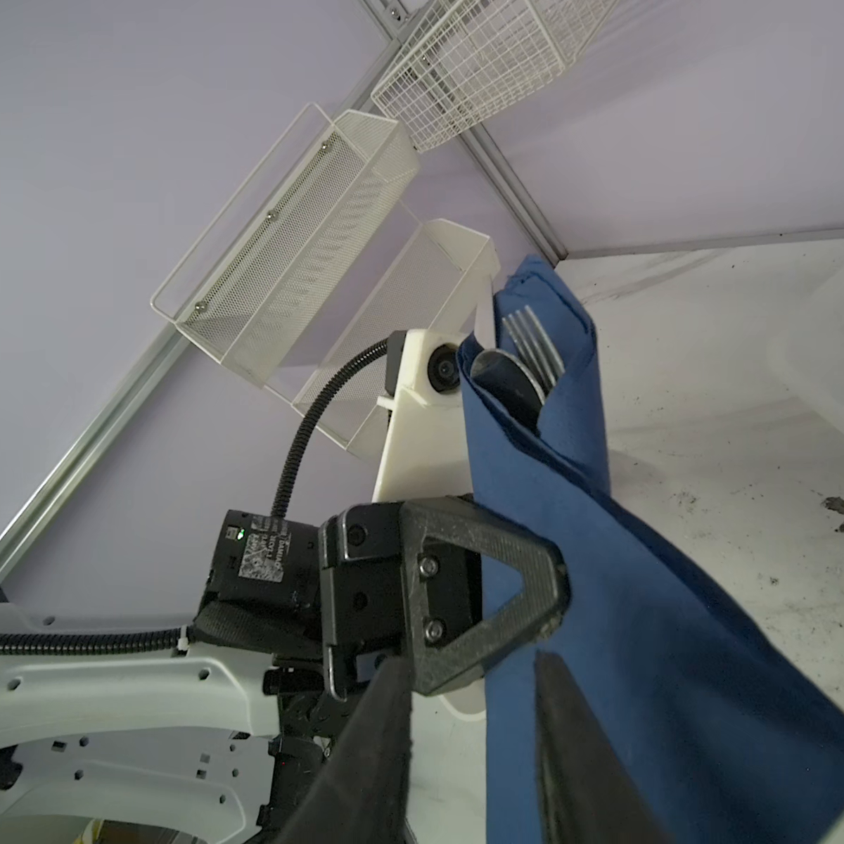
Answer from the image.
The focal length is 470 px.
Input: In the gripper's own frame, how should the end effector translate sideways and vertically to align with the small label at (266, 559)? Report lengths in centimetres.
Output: 10 to the left and 8 down
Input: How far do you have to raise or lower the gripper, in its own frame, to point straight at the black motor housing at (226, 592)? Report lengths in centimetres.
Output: 9 down
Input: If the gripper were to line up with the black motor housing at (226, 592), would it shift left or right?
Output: left
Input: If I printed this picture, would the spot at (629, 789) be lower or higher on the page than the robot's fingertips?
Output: lower
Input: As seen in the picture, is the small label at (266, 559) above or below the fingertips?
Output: above
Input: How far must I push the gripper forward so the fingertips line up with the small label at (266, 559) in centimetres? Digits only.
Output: 12
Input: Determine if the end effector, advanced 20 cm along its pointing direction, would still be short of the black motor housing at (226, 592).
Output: no
